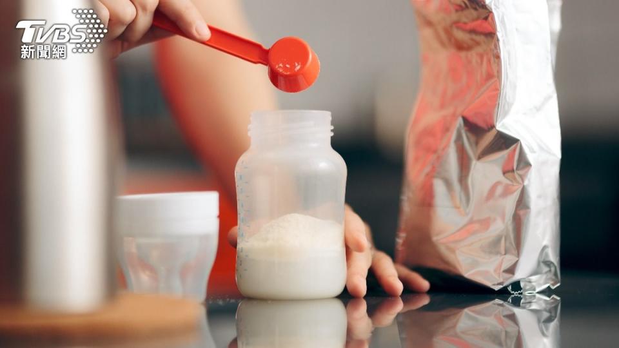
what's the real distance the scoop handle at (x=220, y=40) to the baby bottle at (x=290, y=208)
That's roughly 12.4 centimetres.
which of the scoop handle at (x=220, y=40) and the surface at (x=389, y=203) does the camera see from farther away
The surface at (x=389, y=203), by depth.
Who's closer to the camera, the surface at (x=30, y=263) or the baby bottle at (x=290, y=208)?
The nearer one is the surface at (x=30, y=263).
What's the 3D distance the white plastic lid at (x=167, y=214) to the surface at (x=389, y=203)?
My estimate is 35.5 centimetres.
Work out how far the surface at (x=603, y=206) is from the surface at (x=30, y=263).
The distance is about 54.0 centimetres.
